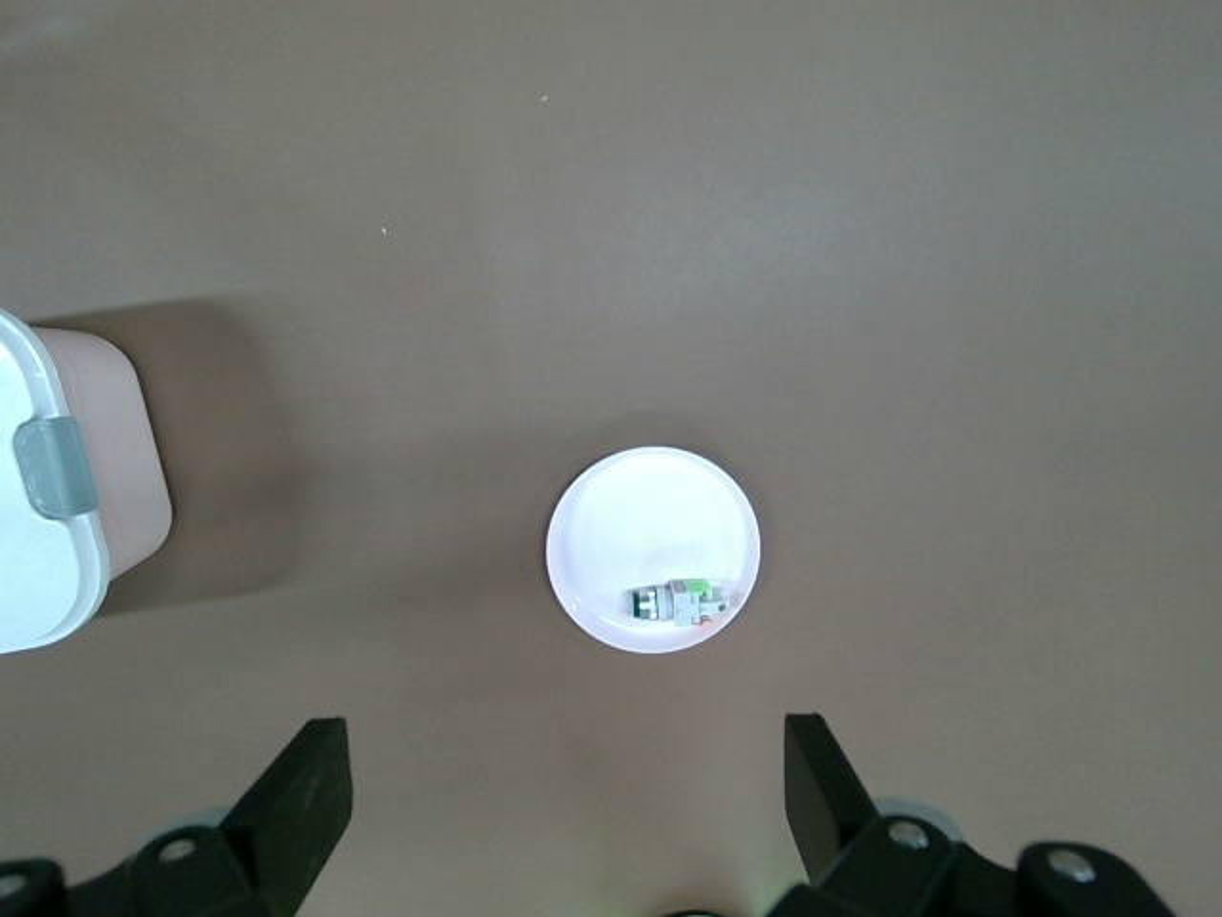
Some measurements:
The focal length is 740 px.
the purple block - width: Purple block not found
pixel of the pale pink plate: (611,516)
